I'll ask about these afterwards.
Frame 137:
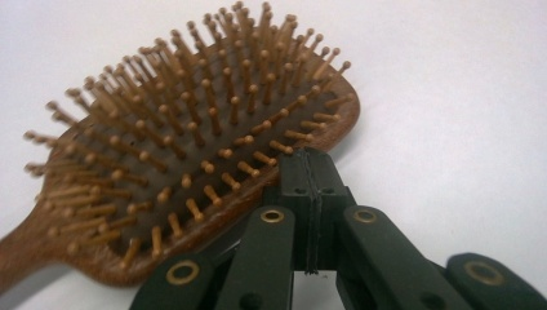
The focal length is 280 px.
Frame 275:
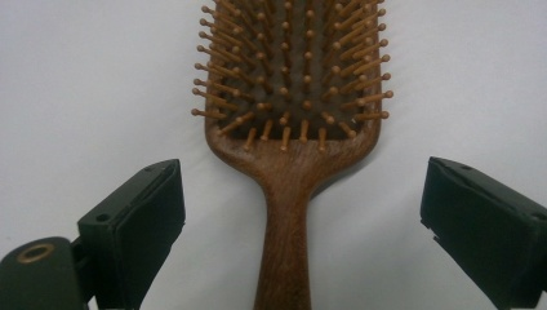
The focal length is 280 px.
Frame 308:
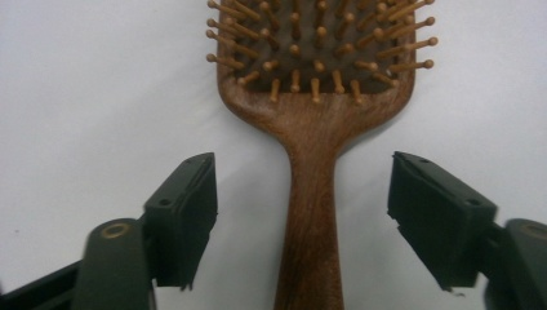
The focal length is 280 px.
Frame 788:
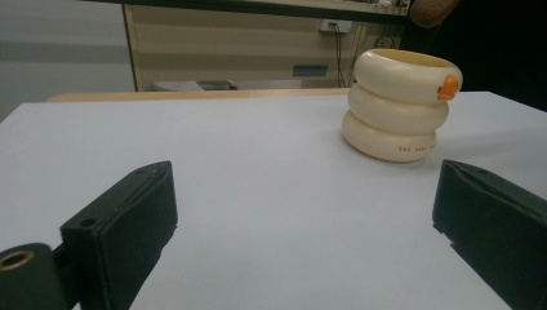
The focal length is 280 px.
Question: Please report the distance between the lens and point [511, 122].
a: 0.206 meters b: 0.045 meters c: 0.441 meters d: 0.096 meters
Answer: c

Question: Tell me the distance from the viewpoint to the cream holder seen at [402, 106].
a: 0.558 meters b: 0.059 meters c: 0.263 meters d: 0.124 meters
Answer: c

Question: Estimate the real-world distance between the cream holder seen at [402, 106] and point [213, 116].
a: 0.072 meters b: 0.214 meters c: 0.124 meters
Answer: b

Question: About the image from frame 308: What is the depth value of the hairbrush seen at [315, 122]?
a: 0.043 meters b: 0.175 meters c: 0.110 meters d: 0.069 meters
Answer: c

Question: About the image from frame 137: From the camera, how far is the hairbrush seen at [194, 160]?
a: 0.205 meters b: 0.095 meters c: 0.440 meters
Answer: b

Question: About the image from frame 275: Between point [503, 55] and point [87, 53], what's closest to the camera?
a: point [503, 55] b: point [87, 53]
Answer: a

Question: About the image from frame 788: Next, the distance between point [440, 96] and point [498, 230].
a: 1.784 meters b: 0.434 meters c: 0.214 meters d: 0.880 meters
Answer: c

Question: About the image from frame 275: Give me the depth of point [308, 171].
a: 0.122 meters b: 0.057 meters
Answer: a

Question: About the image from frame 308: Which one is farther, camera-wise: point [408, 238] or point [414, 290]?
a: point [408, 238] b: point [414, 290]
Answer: b

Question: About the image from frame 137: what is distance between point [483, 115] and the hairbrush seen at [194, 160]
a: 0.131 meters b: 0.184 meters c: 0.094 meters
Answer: a

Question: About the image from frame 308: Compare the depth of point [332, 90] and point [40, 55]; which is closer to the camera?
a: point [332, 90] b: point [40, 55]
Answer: a

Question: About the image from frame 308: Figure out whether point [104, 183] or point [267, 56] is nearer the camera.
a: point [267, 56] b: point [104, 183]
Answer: a

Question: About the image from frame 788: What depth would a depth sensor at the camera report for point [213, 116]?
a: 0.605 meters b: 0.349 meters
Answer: b

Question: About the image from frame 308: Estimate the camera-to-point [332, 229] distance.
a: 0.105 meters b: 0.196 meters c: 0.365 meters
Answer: a

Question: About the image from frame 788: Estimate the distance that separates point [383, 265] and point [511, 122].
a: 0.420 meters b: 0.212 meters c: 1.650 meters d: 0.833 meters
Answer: a

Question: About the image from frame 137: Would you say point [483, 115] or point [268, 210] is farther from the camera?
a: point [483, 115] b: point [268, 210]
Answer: a

